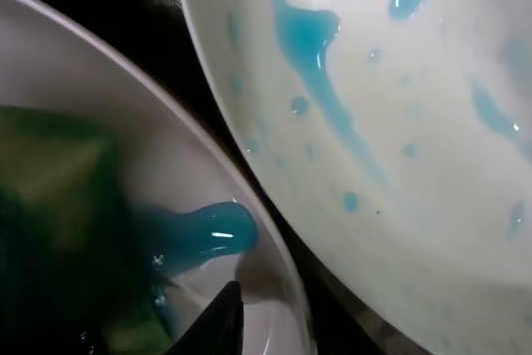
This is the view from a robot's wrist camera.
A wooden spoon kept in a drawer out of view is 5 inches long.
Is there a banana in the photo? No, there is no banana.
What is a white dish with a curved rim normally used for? It is normally used for holding or serving food.
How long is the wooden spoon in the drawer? 5 inches
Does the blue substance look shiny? Yes, the blue substance has bright, glossy highlights.
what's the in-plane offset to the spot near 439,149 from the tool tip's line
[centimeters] 4.0 centimeters right and 4.5 centimeters up.
